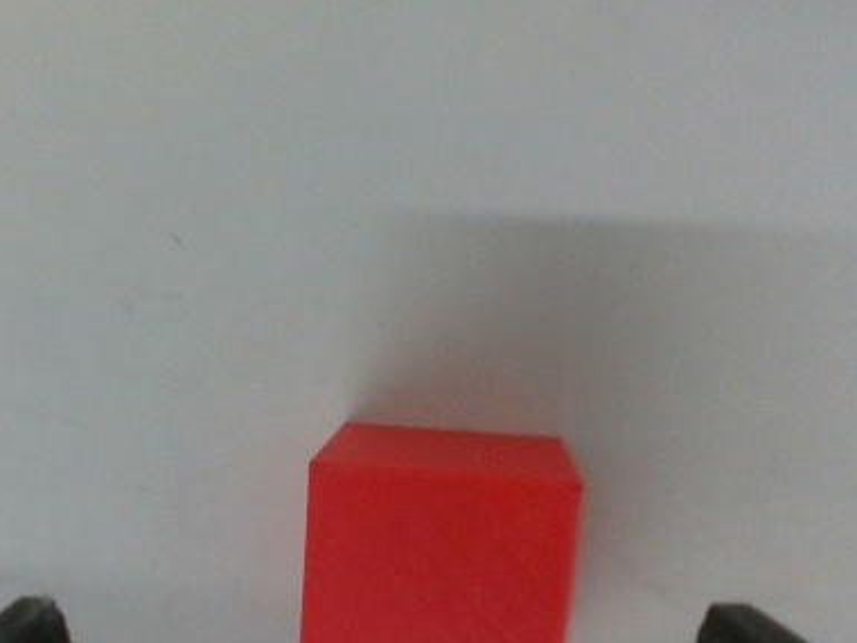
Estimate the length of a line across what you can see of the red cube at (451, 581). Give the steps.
True size: about 4.6 cm
Edge pixels: (306, 570), (569, 590)
Apparent size = sqrt((569 - 306)^2 + (590 - 570)^2) = 264 px
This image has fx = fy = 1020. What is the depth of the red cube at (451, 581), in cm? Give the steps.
Depth = focal length * true size / apparent size = 1020 * 4.6 / 264 = 17.8 cm
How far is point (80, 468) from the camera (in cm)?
25.1
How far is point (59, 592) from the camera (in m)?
0.257
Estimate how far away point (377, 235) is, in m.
0.232
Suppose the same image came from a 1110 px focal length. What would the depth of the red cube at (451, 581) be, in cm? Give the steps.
Depth = focal length * true size / apparent size = 1110 * 4.6 / 264 = 19.3 cm
